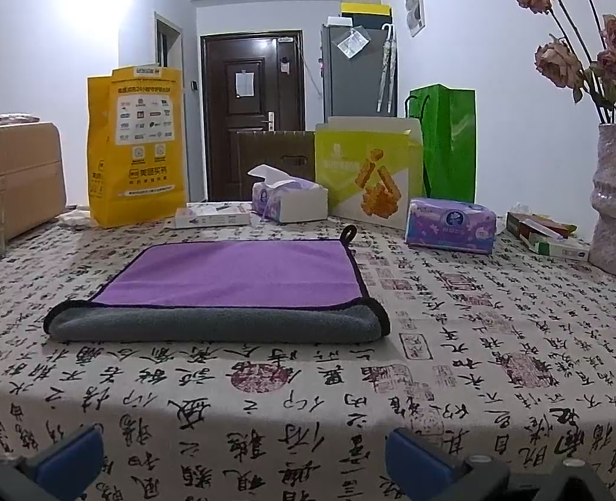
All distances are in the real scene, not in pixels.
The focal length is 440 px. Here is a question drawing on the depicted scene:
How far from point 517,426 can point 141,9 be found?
3.900 m

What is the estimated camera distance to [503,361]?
1.074ft

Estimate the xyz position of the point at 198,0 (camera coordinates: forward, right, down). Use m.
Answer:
(4.459, -1.152, -3.038)

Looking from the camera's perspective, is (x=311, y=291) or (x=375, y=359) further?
(x=311, y=291)

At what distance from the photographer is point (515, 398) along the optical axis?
0.274 metres

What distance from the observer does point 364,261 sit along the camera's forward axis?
0.572 metres

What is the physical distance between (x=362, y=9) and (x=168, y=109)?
3099 millimetres

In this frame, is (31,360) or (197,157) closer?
(31,360)

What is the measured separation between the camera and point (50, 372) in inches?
11.17

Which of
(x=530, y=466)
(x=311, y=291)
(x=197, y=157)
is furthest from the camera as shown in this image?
(x=197, y=157)

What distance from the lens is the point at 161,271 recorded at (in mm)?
504

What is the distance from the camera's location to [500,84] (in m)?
1.328

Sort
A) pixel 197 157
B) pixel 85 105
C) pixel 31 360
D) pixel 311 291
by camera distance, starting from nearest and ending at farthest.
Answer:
pixel 31 360
pixel 311 291
pixel 85 105
pixel 197 157

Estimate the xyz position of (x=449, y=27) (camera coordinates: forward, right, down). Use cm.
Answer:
(178.8, 68.8, -106.5)

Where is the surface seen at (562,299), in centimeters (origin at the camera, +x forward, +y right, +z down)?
(47.0, 31.6, 4.5)

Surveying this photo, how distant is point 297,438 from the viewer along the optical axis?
247 mm

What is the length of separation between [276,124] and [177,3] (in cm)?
186.8

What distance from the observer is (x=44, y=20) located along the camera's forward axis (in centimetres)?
260.3

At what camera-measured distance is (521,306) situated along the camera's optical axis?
1.445 feet

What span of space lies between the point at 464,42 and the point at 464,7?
6.24 inches

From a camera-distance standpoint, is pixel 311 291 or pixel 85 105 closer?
pixel 311 291

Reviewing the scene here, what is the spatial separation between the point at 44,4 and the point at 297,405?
145.38 inches

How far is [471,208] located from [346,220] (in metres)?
0.275
